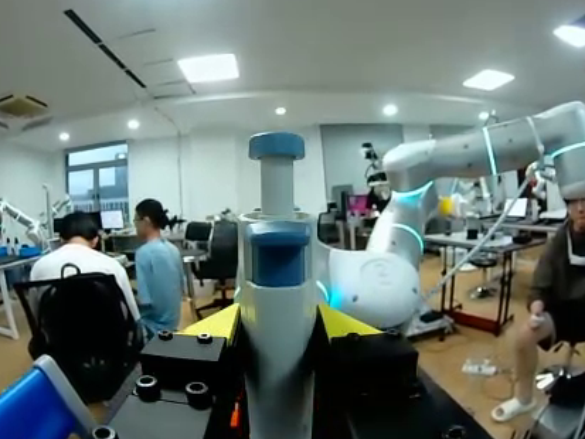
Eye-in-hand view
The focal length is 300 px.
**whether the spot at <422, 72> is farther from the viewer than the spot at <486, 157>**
Yes

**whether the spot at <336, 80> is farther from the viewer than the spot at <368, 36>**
Yes

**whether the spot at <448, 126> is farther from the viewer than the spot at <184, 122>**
Yes

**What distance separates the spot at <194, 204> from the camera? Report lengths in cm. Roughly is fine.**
505

